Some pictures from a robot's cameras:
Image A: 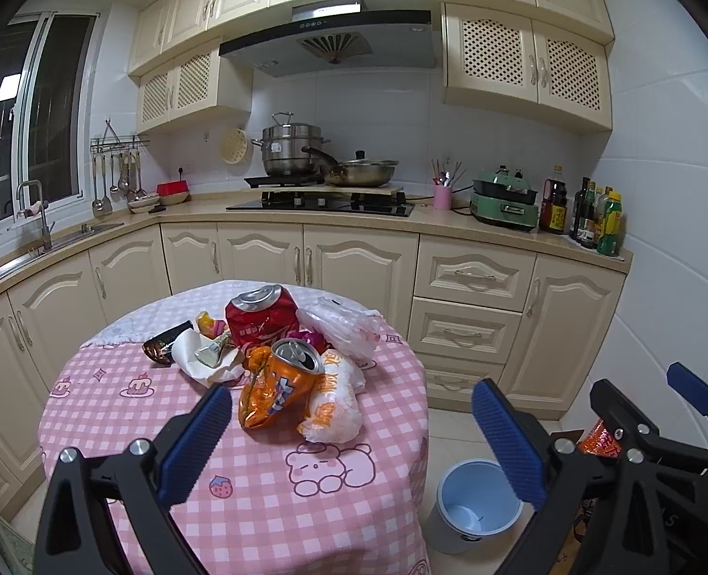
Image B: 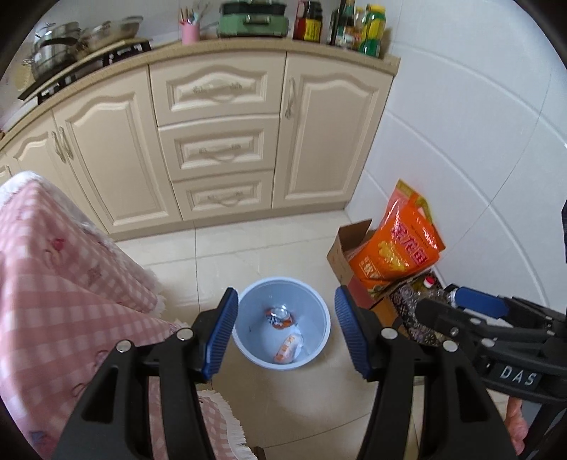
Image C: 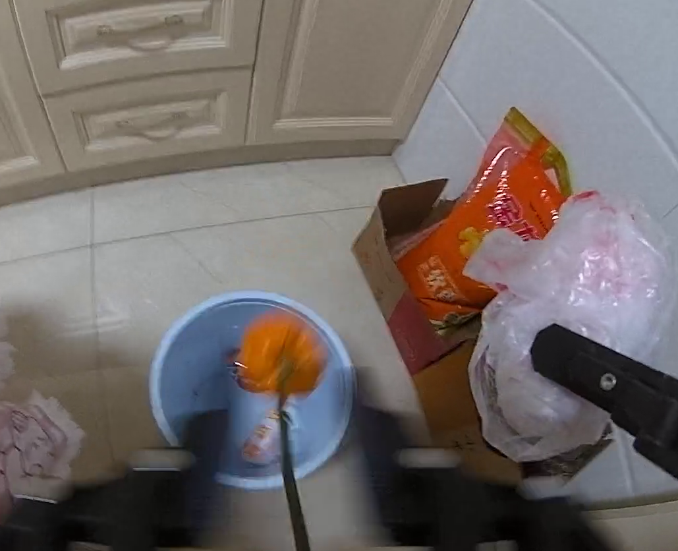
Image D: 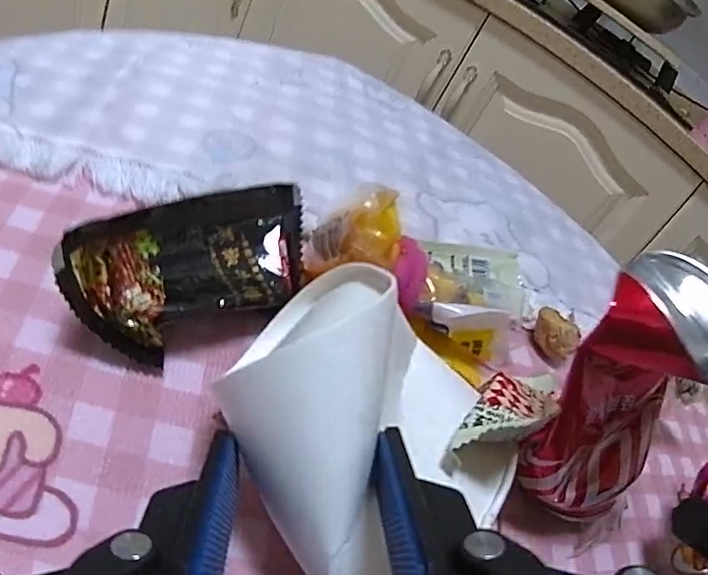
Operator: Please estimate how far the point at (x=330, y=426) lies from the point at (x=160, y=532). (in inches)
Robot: approx. 1.6 inches
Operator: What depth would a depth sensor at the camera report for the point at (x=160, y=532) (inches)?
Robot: approx. 3.1 inches
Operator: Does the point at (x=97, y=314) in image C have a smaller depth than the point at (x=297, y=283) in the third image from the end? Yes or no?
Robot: no
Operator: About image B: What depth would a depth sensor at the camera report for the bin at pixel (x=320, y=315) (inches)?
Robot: approx. 21.9 inches
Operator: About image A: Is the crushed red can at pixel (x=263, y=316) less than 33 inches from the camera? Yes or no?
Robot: yes
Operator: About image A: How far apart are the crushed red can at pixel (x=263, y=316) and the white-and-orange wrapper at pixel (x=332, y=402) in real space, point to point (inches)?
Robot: approx. 6.3 inches
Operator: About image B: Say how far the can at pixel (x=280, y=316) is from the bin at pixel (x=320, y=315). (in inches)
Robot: approx. 7.3 inches
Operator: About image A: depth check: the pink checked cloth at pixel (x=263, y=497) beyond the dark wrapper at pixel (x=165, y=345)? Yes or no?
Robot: no
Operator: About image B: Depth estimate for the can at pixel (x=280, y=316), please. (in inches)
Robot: approx. 27.3 inches
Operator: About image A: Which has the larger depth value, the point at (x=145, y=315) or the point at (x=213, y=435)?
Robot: the point at (x=145, y=315)
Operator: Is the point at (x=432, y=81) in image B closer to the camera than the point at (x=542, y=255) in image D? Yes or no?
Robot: no
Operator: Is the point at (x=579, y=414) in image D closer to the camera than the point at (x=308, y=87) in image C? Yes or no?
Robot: yes
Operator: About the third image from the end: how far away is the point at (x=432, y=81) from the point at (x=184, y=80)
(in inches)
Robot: approx. 29.8 inches
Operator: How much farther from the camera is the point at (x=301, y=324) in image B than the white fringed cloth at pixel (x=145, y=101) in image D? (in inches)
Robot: 18.1 inches
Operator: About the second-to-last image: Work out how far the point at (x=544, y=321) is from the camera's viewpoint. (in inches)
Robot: approx. 5.4 inches
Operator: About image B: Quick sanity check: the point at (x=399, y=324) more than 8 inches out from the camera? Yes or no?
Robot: yes
